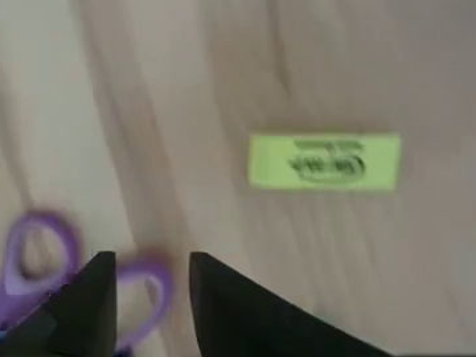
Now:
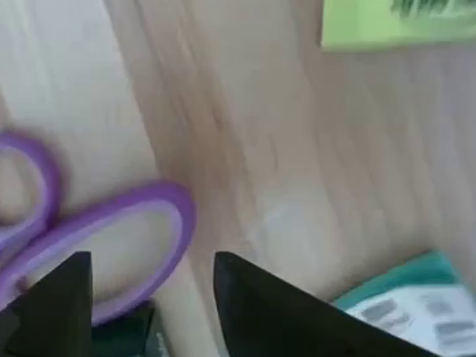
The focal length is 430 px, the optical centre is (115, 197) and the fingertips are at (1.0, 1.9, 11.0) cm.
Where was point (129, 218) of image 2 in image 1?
[123, 284]
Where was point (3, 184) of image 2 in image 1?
[32, 249]
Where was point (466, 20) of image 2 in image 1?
[337, 180]
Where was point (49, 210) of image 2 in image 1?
[66, 272]
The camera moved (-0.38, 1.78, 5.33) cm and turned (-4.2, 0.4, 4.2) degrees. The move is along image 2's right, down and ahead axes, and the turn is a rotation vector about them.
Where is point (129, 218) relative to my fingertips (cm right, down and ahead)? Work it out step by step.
Match in image 1: (123, 284)
Lens distortion: small
Corrected for the turn = (123, 284) rotated by (4.2, -0.4, -4.2) degrees = (125, 251)
Parallax in y = 251 - 218 = 33 px
Pixels from centre = 251 - 197 = 54 px
Depth = (focal length * move down - pixels from centre * move ahead) / parallax = (430 * 1.78 - 54 * 5.33) / 33 = (765.4 - 287.82) / 33 = 477.58 / 33 = 14.5 cm
Right of the camera = (x - centre x) * depth / focal length = (129 - 115) * 14.5 / 430 = 0.5 cm
Down from the camera = (y - centre y) * depth / focal length = (218 - 197) * 14.5 / 430 = 0.7 cm
Offset = (right, down, depth) - fingertips = (0.5, 0.7, 14.5) - (1.0, 1.9, 11.0) = (-0.5, -1.2, 3.5) cm
Between the fingers? no
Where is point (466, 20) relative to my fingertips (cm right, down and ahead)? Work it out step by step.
Match in image 1: (337, 180)
Lens distortion: small
Corrected for the turn = (337, 180) rotated by (4.2, -0.4, -4.2) degrees = (332, 132)
Parallax in x = 332 - 466 = -134 px
Pixels from centre = 332 - 115 = 217 px
Depth = (focal length * move right - pixels from centre * move ahead) / parallax = (430 * (-0.38) - 217 * 5.33) / (-134) = (-163.4 - 1156.61) / (-134) = -1320.01 / (-134) = 9.9 cm
Right of the camera = (x - centre x) * depth / focal length = (466 - 115) * 9.9 / 430 = 8.1 cm
Down from the camera = (y - centre y) * depth / focal length = (20 - 197) * 9.9 / 430 = -4.1 cm
Offset = (right, down, depth) - fingertips = (8.1, -4.1, 9.9) - (1.0, 1.9, 11.0) = (7.1, -6.0, -1.1) cm
Between the fingers? no
